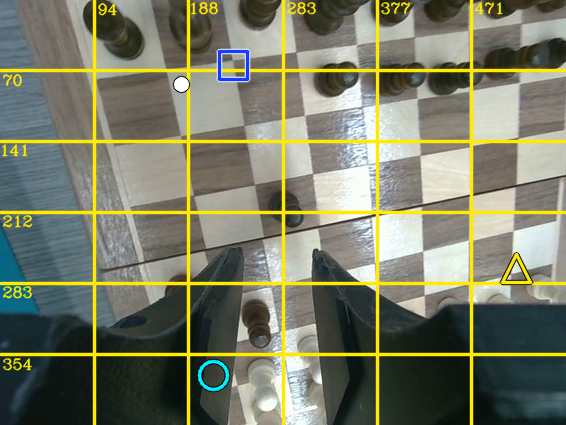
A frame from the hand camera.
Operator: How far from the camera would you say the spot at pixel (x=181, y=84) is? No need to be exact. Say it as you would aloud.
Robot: sixteen centimetres
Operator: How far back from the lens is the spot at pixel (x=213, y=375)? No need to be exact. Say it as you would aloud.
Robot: nine centimetres
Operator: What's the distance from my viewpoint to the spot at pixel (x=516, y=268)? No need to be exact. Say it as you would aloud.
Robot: twenty-two centimetres
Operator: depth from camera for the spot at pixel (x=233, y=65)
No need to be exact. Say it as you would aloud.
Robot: sixteen centimetres
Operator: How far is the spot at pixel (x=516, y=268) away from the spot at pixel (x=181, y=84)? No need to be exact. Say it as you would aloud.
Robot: twenty-three centimetres
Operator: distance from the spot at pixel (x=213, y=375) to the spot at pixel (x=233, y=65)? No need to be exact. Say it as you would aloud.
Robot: thirteen centimetres
